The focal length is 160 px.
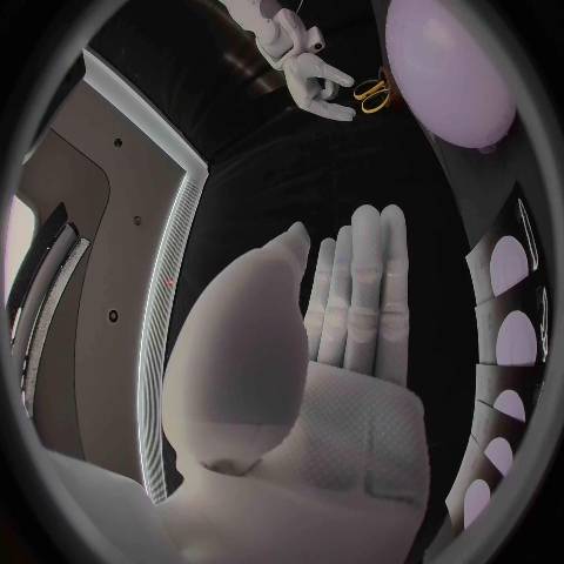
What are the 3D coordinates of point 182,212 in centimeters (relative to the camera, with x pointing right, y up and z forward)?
(-95.6, 53.5, 127.3)

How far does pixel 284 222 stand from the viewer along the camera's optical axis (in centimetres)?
80.7

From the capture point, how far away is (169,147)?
3.429ft

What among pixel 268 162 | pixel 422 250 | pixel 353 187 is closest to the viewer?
pixel 422 250

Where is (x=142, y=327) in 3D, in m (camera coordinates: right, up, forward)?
(-1.134, -0.288, 0.963)

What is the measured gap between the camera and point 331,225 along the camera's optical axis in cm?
67.8

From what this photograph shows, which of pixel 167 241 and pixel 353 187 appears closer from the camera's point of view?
pixel 353 187

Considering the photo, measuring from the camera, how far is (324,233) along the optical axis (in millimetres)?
683

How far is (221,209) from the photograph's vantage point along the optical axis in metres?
1.147

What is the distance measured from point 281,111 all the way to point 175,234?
1.227 m

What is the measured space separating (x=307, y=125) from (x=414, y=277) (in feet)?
3.333

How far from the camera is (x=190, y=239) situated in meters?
1.301

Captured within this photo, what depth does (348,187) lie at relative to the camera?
26.58 inches

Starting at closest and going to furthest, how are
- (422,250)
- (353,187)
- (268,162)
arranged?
(422,250)
(353,187)
(268,162)

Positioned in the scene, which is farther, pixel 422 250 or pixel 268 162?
pixel 268 162

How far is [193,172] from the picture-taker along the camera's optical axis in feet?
4.316

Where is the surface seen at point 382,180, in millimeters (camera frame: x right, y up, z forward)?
(459, 381, 598)

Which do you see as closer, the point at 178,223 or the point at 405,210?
the point at 405,210

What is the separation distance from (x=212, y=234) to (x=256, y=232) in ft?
1.521

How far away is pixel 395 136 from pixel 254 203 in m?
0.897

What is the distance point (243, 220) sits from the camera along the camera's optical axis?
978 millimetres

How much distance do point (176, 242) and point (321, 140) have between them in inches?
52.59

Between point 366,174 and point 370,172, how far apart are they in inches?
1.05
